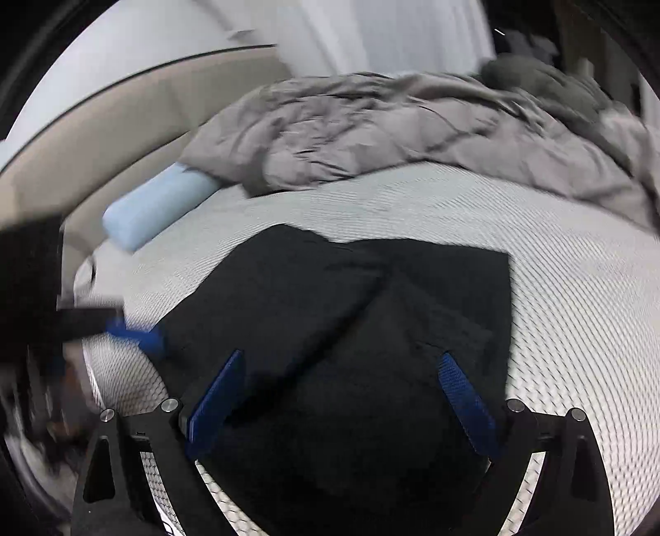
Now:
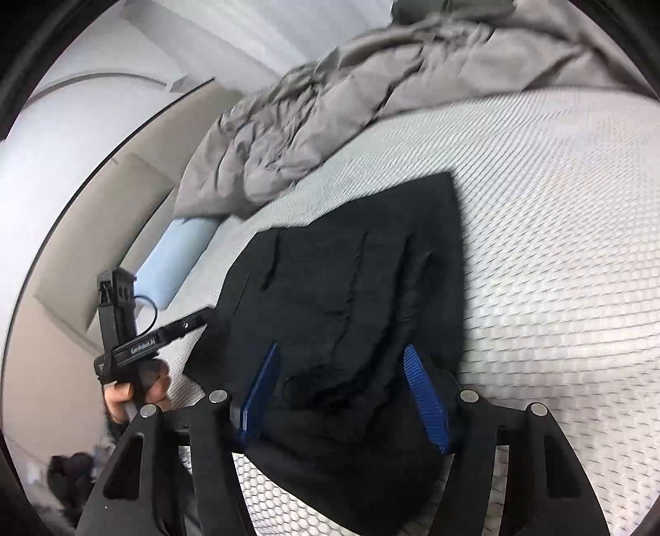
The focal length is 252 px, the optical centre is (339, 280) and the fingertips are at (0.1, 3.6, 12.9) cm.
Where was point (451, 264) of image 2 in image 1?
[498, 347]
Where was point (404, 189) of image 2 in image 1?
[459, 252]
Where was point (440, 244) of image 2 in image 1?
[490, 326]
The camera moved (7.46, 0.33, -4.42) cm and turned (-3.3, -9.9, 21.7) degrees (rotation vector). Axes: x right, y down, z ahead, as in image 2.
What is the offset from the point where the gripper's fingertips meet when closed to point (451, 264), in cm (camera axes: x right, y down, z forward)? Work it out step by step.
Same point in image 1: (498, 347)
Lens distortion: too large to triangulate
Depth by eye ≈ 18.6 cm
Right of the camera ≈ 8.8 cm
Down from the camera ≈ -1.3 cm
Offset = (right, down, depth) - fingertips = (8.8, -1.3, 18.6) - (0.1, 3.6, 12.9) = (8.7, -4.9, 5.7) cm
Between the fingers? no
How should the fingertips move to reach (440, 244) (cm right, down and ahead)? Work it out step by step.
Same point in image 1: (490, 326)
Lens distortion: too large to triangulate
Depth by eye ≈ 20.0 cm
Right of the camera ≈ 8.5 cm
Down from the camera ≈ -3.1 cm
Offset = (right, down, depth) - fingertips = (8.5, -3.1, 20.0) - (0.1, 3.6, 12.9) = (8.4, -6.7, 7.1) cm
Between the fingers? no
